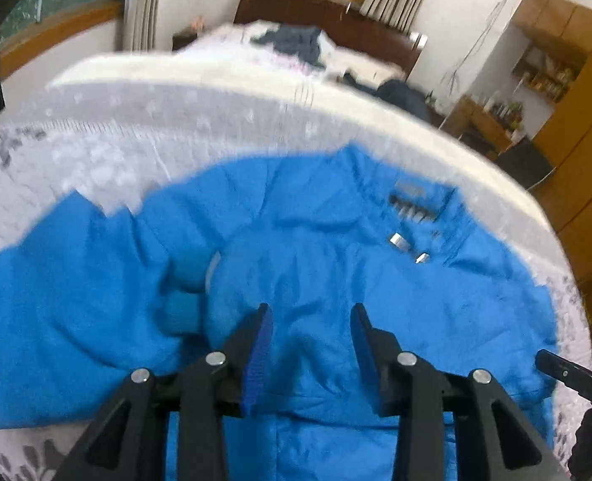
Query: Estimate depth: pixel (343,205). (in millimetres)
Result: about 237mm
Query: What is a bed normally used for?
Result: Sleeping or resting.
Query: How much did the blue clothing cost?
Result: Can't tell from the photo.
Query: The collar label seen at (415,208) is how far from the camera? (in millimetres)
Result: about 270mm
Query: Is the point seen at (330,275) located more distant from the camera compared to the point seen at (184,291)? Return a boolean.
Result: true
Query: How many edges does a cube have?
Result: Twelve edges.
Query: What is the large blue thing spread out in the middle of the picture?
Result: It is a blue piece of clothing.
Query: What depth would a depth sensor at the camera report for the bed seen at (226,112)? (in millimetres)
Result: about 328mm
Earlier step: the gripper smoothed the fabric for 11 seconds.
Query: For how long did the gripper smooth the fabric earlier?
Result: It smoothed the fabric for 11 seconds.
